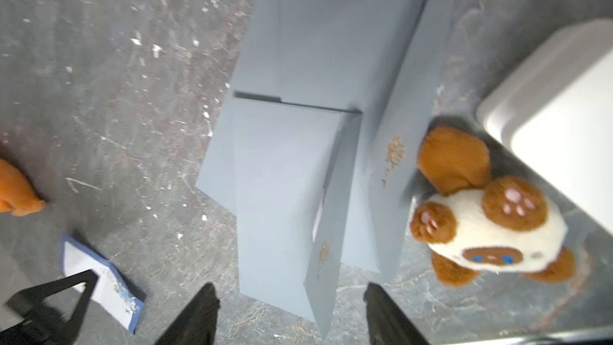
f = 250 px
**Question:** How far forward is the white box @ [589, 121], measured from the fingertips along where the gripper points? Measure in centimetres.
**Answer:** about 4.5 centimetres

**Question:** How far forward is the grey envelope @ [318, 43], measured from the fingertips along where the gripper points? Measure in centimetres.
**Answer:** about 13.4 centimetres

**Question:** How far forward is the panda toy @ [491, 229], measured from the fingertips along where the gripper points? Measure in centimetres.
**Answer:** about 5.3 centimetres

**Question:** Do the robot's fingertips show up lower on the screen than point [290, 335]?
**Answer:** no

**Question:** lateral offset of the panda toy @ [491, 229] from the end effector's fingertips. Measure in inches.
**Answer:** 4.6 inches right

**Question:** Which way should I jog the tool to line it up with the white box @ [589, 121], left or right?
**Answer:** right

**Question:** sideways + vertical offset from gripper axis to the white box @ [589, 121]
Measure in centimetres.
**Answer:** 13.2 centimetres right, 4.9 centimetres up

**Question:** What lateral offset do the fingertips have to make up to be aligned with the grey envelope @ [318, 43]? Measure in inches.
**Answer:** 0.6 inches right

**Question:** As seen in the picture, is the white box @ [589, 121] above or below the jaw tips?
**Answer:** above

